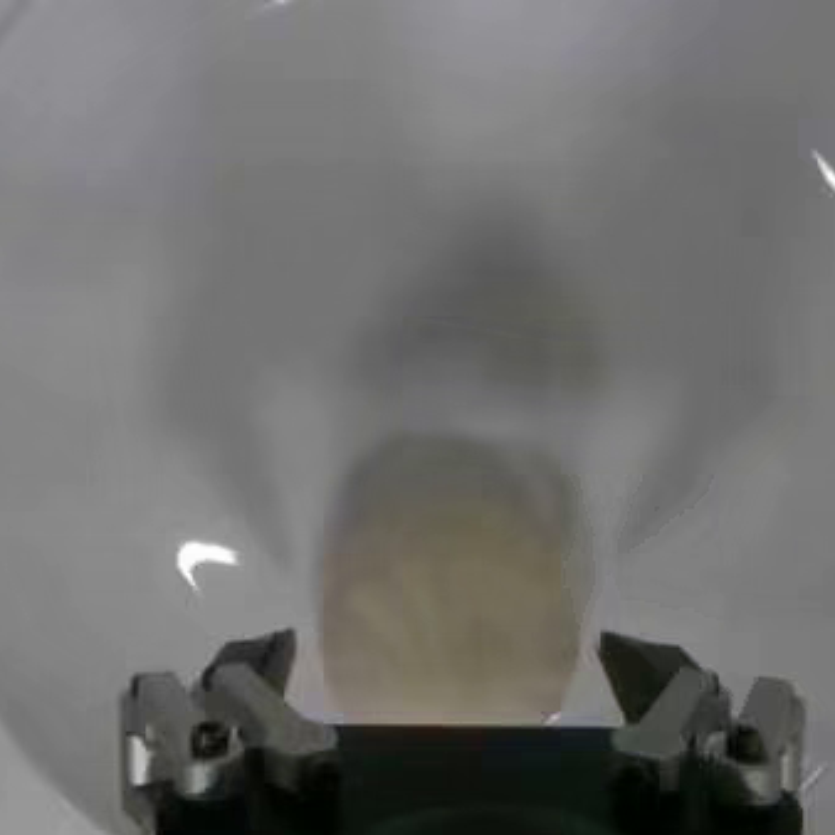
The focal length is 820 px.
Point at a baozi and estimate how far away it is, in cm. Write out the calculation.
Location: (448, 574)
Opposite edges: (319, 578), (591, 578)
Apparent size = 591 - 319 = 272 px
Real size ≈ 8.8 cm
Depth = focal length * real size / apparent size = 820 * 8.8 / 272 = 26.5 cm
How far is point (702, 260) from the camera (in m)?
0.26
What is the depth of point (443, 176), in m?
0.25
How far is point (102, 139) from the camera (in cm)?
23.3
